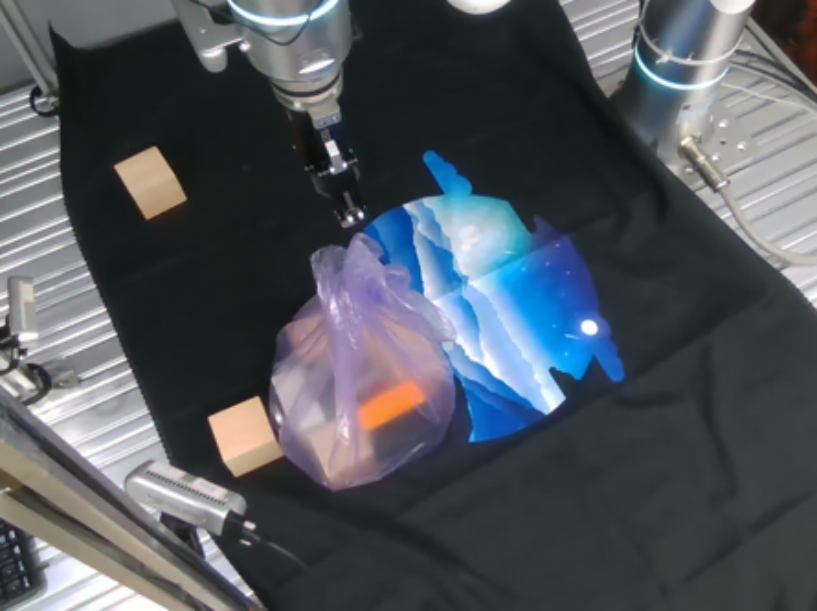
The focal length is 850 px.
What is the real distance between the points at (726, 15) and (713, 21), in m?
0.015
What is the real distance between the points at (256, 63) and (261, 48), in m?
0.030
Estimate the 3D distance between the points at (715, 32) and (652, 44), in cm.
8.4
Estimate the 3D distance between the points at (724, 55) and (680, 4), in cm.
10.4
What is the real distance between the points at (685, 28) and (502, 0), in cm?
41.8
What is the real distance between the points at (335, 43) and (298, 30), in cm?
4.3
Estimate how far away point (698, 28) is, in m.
0.995
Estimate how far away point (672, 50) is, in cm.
103.7
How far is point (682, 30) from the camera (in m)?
1.006
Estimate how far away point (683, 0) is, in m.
0.977
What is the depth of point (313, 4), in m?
0.677
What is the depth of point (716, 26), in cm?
99.0
